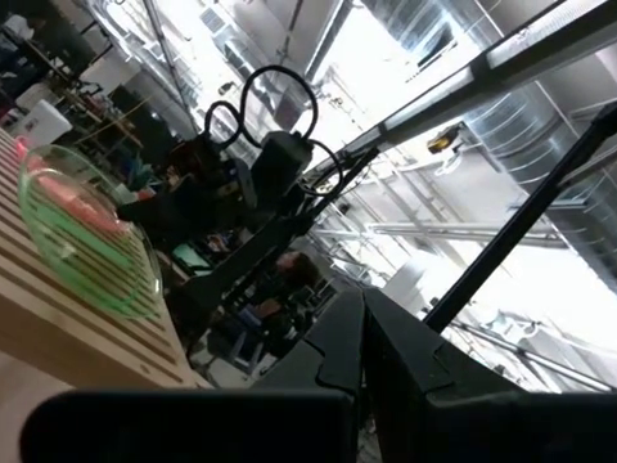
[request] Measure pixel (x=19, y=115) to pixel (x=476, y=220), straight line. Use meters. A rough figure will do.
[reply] 5.25 m
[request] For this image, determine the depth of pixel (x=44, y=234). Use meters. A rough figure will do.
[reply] 0.35 m
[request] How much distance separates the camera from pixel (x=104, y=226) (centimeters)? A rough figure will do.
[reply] 52 cm
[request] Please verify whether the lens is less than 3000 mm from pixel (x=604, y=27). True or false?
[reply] True
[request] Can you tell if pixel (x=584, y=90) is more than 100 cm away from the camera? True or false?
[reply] True
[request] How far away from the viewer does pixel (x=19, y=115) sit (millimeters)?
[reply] 4853 mm
